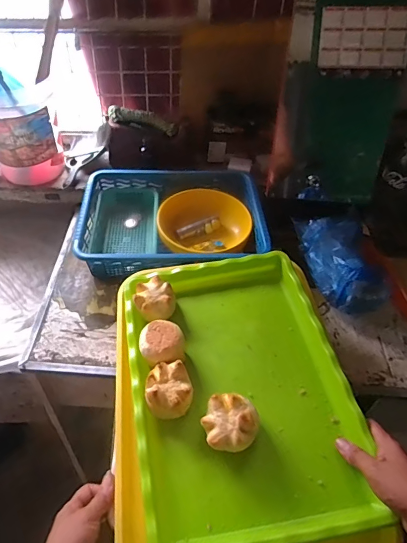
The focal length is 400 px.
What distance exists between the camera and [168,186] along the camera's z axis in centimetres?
86.0

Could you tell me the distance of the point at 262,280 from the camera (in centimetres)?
66.5

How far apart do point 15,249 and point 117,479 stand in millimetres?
625

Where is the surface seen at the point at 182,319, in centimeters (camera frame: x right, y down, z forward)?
(-3.4, 7.1, 63.1)

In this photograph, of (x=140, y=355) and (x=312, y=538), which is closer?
(x=312, y=538)

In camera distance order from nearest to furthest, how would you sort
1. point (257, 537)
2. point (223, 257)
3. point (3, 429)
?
1. point (257, 537)
2. point (223, 257)
3. point (3, 429)

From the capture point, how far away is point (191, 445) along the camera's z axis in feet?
1.736

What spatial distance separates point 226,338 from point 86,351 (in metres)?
0.235

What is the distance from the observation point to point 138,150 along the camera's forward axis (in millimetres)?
867

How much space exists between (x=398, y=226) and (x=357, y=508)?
22.65 inches

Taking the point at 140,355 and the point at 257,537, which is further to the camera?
the point at 140,355

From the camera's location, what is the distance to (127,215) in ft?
2.849

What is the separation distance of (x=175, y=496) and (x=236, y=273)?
317mm

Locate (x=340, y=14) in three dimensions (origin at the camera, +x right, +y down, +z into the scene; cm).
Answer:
(56.9, -107.3, 158.0)

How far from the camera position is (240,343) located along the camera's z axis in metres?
0.609

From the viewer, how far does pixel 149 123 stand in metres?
0.861

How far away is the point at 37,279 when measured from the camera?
0.864m

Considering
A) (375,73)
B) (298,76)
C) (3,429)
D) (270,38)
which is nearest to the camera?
(270,38)

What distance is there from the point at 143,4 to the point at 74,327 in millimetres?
624

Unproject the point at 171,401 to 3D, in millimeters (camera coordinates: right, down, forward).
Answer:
(-41, 158, 513)

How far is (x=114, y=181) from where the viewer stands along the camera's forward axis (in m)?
0.847

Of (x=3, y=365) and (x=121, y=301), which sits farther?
(x=3, y=365)

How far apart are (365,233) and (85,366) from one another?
61.4 centimetres
